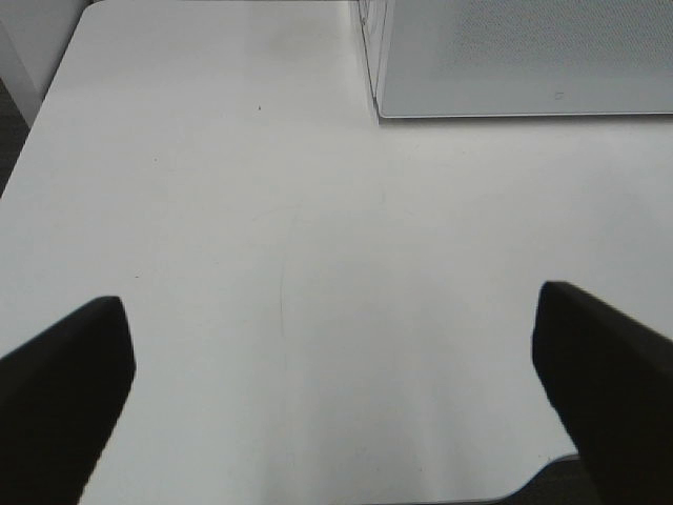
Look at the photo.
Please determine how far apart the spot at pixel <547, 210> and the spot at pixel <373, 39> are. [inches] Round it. About 10 inches
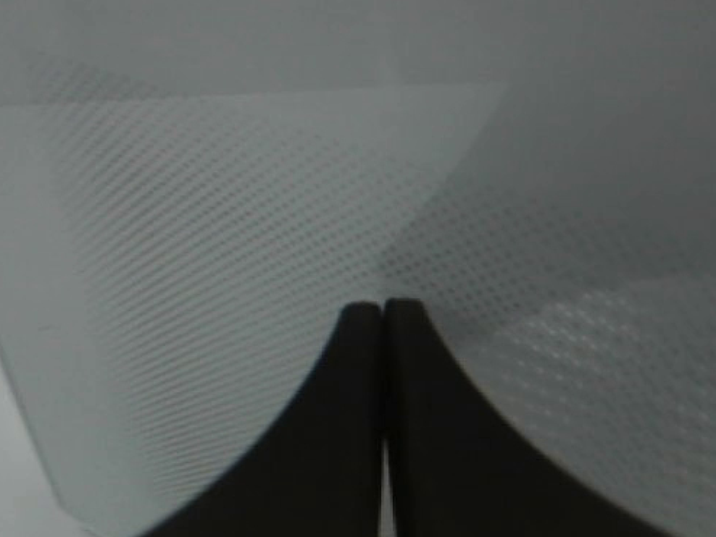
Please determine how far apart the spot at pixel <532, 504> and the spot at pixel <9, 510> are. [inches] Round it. About 11 inches
